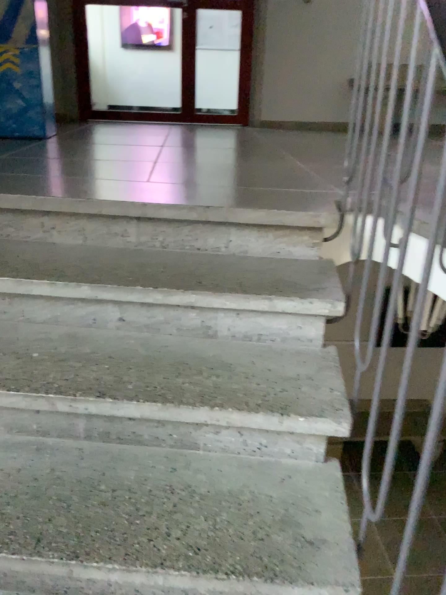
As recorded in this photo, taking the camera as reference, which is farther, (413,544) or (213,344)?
(213,344)

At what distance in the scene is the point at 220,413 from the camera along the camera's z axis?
1.16 m

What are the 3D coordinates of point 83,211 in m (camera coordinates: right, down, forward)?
(-0.46, -0.26, 1.65)

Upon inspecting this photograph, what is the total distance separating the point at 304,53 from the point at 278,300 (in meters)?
4.11

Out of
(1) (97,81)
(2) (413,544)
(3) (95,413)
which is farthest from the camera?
(1) (97,81)

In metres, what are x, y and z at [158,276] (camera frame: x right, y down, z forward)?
(-0.19, -0.04, 1.50)

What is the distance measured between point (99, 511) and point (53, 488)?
0.13m

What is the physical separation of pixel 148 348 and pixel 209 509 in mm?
478

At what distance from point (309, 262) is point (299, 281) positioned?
14 centimetres

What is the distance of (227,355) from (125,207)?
2.00 feet

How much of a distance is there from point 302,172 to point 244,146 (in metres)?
1.12

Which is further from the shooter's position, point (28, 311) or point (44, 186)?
point (44, 186)

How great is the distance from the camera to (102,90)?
4855 millimetres

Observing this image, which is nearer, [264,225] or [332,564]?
[332,564]

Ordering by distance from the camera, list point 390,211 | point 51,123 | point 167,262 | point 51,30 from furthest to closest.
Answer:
point 51,30 → point 51,123 → point 167,262 → point 390,211

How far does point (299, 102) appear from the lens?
486 cm

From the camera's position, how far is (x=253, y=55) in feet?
15.5

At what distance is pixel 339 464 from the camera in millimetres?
1212

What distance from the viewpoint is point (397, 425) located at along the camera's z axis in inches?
33.8

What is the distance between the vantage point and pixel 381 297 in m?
1.05

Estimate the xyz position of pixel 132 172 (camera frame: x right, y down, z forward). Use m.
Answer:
(-0.40, -0.52, 2.19)

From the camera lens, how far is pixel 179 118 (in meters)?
4.95

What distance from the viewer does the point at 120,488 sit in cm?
112
